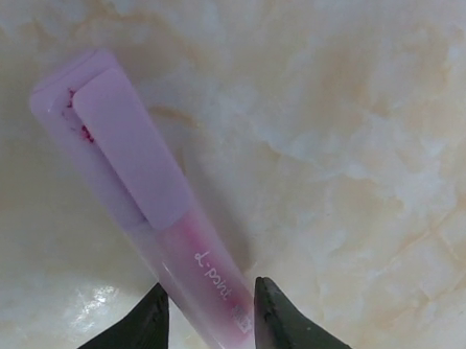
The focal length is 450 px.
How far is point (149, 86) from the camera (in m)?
0.12
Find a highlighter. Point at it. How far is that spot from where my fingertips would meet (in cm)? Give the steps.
Where the fingertips would meet: pixel (214, 288), depth ≈ 14.9 cm
Highlighter: pixel (88, 109), depth ≈ 10.3 cm
Forward = object depth - fingertip depth = 10.3 - 14.9 = -4.6 cm
Right of the fingertips ≈ -2.9 cm
Down from the fingertips ≈ -4.7 cm
Total distance = sqrt(forward^2 + right^2 + down^2) = sqrt((-4.6)^2 + (-2.9)^2 + (-4.7)^2) = 7.2 cm
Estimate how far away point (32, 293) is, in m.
0.14
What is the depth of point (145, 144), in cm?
11.1
